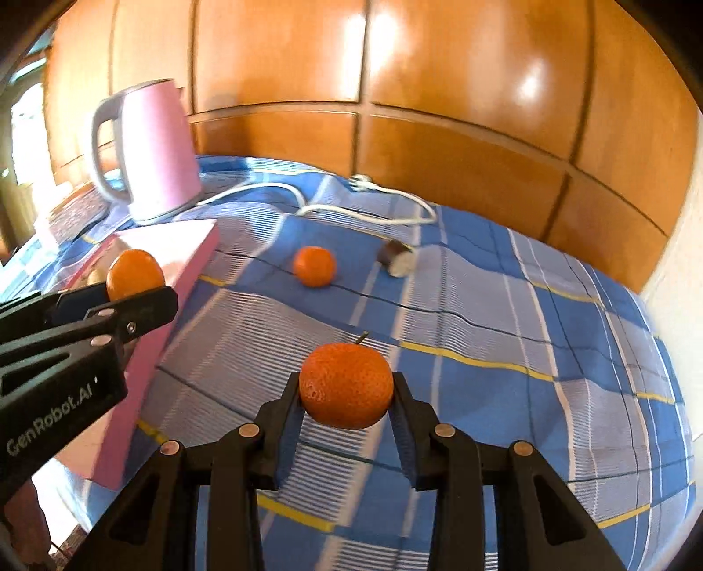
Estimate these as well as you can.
Which way should the wrist camera pan, right or left, to push the blue checked cloth located at x=518, y=341 out of the image soonest? -> left
Moving the blue checked cloth located at x=518, y=341 the greatest distance sideways to touch a side border, which border, left or right, would it touch? -> left
